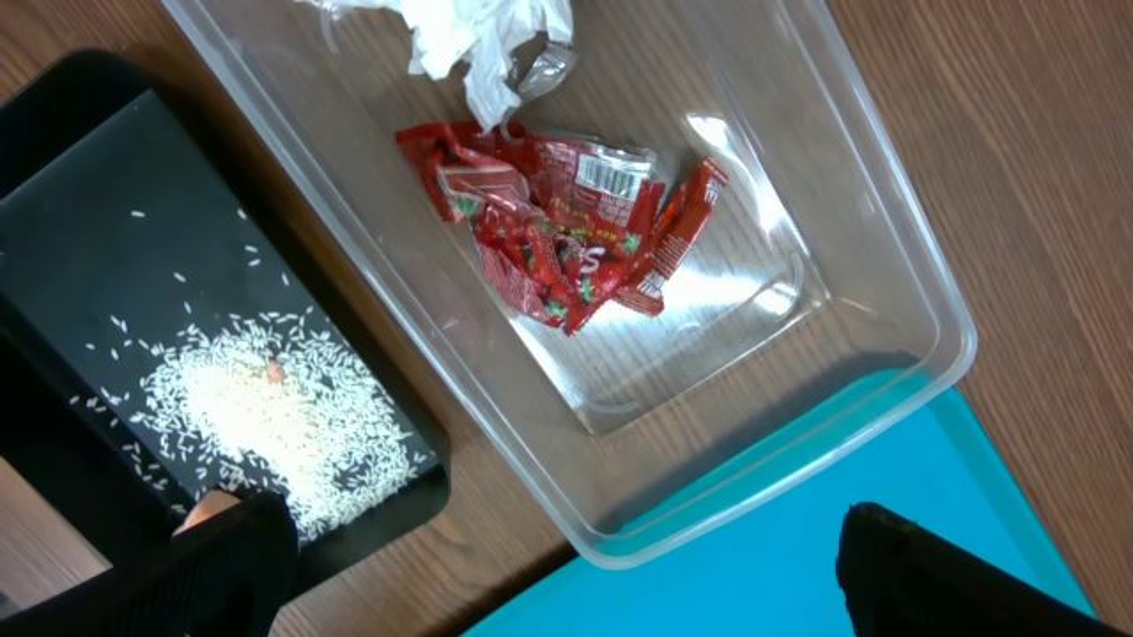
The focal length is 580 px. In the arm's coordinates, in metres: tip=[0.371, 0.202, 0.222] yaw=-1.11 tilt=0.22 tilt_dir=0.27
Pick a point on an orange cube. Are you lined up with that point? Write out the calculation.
Orange cube: at (275, 370)
Spot straight below the gripper: (549, 290)
Offset right in the image ≈ -0.153 m
Offset up in the image ≈ -0.049 m
Image right, in the arm's axes = (cos(yaw), sin(yaw)) = (cos(-1.11), sin(-1.11)) = (0.445, -0.896)
Image up, in the arm's axes = (-sin(yaw), cos(yaw)) = (0.896, 0.445)
Move = offset right · image right + offset up · image up = -0.153 · (0.445, -0.896) + (-0.049) · (0.896, 0.445) = (-0.112, 0.115) m
Target = tip + move = (0.371, 0.202) + (-0.112, 0.115) = (0.259, 0.317) m
Distance to move = √((-0.112)² + 0.115²) = 0.161 m
Lined up (within 0.02 m)? 0.161 ≥ 0.02, so no
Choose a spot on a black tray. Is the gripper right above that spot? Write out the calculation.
Black tray: at (107, 195)
Spot straight below the gripper: (549, 290)
Offset right in the image ≈ -0.230 m
Offset up in the image ≈ 0.047 m
Image right, in the arm's axes = (cos(yaw), sin(yaw)) = (cos(-1.11), sin(-1.11)) = (0.445, -0.896)
Image up, in the arm's axes = (-sin(yaw), cos(yaw)) = (0.896, 0.445)
Move = offset right · image right + offset up · image up = -0.230 · (0.445, -0.896) + 0.047 · (0.896, 0.445) = (-0.060, 0.227) m
Target = tip + move = (0.371, 0.202) + (-0.060, 0.227) = (0.311, 0.429) m
Distance to move = √((-0.060)² + 0.227²) = 0.235 m
Lined up (within 0.02 m)? 0.235 ≥ 0.02, so no
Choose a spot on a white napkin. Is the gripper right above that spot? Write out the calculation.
White napkin: at (478, 36)
Spot straight below the gripper: (549, 290)
Offset right in the image ≈ -0.029 m
Offset up in the image ≈ 0.113 m
Image right, in the arm's axes = (cos(yaw), sin(yaw)) = (cos(-1.11), sin(-1.11)) = (0.445, -0.896)
Image up, in the arm's axes = (-sin(yaw), cos(yaw)) = (0.896, 0.445)
Move = offset right · image right + offset up · image up = -0.029 · (0.445, -0.896) + 0.113 · (0.896, 0.445) = (0.088, 0.076) m
Target = tip + move = (0.371, 0.202) + (0.088, 0.076) = (0.459, 0.278) m
Distance to move = √(0.088² + 0.076²) = 0.116 m
Lined up (within 0.02 m)? 0.116 ≥ 0.02, so no
